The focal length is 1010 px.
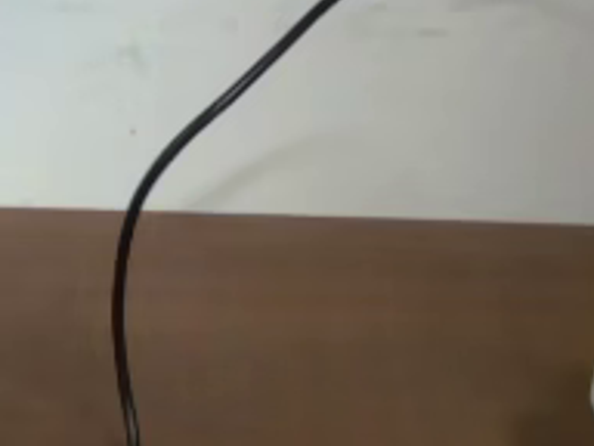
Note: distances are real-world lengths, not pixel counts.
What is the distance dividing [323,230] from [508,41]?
5.78 inches

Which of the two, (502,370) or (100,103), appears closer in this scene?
(502,370)

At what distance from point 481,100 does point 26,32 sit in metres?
0.266

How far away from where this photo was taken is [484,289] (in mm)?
552

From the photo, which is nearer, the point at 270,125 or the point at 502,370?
the point at 502,370

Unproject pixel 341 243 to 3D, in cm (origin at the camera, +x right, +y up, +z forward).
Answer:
(2.4, -1.3, 59.8)

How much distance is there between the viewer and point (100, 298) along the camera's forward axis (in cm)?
52.0

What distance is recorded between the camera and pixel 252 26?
0.586 m

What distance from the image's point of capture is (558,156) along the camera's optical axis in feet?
2.028

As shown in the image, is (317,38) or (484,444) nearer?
(484,444)

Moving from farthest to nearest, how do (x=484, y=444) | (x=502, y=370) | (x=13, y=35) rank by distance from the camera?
(x=13, y=35)
(x=502, y=370)
(x=484, y=444)

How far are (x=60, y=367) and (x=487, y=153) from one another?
0.957 ft

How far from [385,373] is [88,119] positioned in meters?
0.252

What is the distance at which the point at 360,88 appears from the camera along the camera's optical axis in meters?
0.601

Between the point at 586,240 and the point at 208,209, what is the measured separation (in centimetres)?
22.2

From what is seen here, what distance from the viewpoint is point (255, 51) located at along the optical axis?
0.592 meters

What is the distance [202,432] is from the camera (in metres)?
0.417

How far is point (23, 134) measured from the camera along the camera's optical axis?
605mm

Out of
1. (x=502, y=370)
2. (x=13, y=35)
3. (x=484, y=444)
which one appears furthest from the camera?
(x=13, y=35)

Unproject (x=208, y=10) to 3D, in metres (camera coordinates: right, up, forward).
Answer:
(-0.052, 0.119, 0.582)

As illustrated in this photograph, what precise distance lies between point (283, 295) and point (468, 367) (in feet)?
0.352

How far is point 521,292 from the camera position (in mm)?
550

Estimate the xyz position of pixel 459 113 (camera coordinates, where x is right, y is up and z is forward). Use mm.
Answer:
(91, 62, 608)
